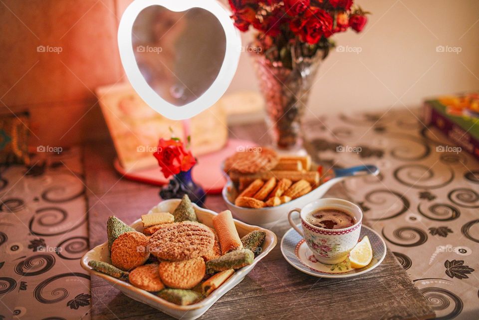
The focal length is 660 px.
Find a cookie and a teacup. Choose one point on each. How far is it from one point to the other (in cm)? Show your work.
Cookie: pixel (181, 241), depth: about 91.7 cm
Teacup: pixel (329, 238), depth: about 91.9 cm
Offset across the image: about 20.6 cm
Depth offset = 91.9 - 91.7 = 0.2 cm
Total distance = sqrt(offset across the image^2 + depth offset^2) = sqrt(20.6^2 + 0.2^2) = 20.6 cm
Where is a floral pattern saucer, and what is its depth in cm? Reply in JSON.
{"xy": [325, 270], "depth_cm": 93.9}
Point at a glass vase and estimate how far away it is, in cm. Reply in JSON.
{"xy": [286, 96], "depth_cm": 118.4}
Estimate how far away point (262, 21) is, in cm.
108.7
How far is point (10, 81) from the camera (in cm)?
124.6
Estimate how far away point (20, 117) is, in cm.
125.9
